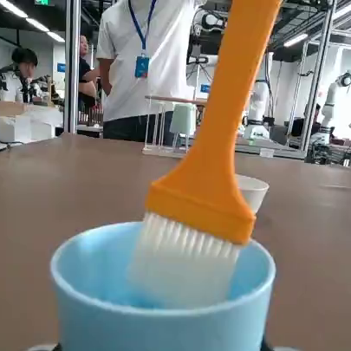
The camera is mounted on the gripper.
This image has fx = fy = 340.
the brush at (209, 155) left-right offset ... Right by 0.6 inches
depth to the blue cup at (161, 337) ... 2.9 inches
